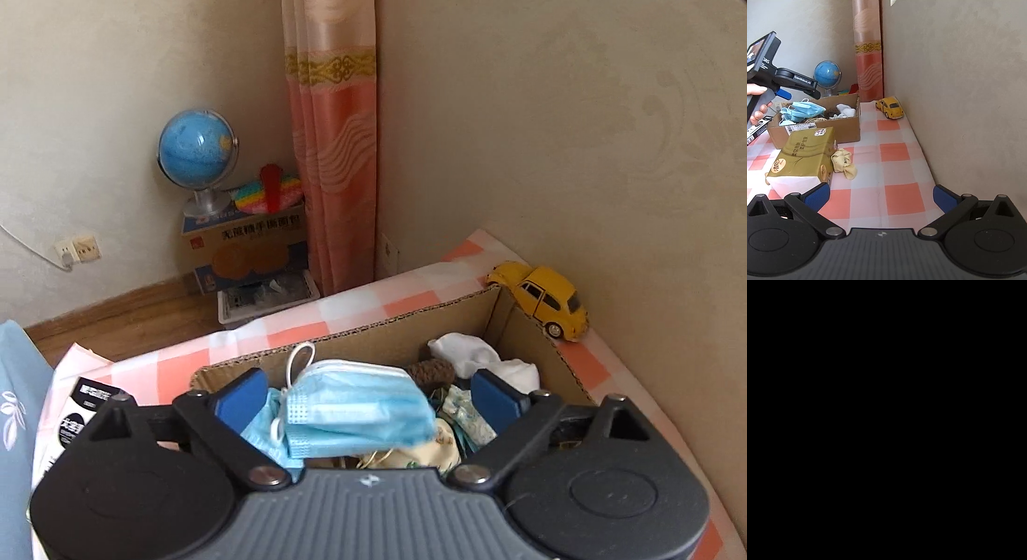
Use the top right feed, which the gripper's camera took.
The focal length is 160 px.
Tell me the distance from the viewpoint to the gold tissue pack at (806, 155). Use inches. approx. 9.0 in
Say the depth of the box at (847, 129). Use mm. approx. 332 mm
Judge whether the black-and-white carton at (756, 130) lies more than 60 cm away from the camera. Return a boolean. false
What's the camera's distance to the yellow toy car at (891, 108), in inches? approx. 17.0 in
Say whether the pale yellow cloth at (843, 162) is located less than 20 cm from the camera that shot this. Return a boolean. false
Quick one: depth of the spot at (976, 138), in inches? approx. 6.0 in
